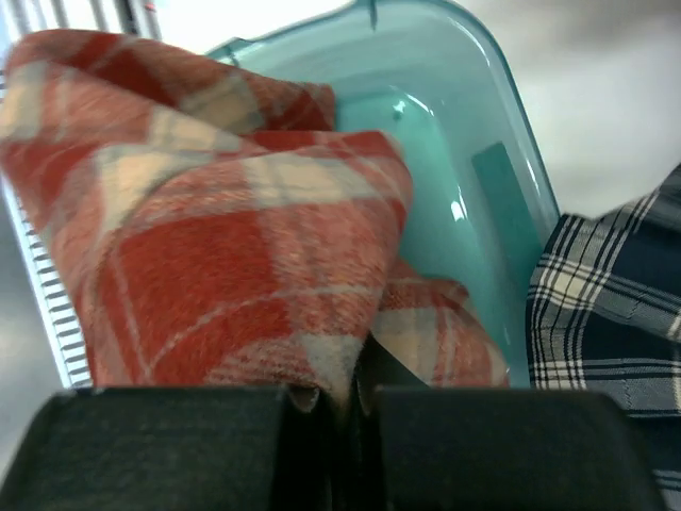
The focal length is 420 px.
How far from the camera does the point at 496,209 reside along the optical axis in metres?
0.348

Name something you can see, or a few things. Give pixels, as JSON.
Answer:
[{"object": "skirt", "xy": [213, 245]}]

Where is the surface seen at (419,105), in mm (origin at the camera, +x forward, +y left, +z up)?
(357, -65, 132)

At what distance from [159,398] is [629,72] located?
0.474 meters

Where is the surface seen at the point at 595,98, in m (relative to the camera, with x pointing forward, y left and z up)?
(0.374, -0.227, 0.146)

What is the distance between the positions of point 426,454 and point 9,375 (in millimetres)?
446

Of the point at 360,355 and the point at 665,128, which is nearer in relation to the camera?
the point at 360,355

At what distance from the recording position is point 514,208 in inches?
12.80

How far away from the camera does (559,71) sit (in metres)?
0.371

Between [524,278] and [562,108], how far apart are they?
0.535 feet

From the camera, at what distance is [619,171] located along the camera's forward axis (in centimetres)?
37.8

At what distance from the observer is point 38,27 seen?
1.115ft

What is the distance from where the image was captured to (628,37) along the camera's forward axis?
0.373 metres

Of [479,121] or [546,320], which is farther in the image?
[479,121]

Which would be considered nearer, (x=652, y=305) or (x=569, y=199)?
(x=652, y=305)

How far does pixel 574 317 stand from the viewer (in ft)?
0.894

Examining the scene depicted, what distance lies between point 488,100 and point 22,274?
15.85 inches

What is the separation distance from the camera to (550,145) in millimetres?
373
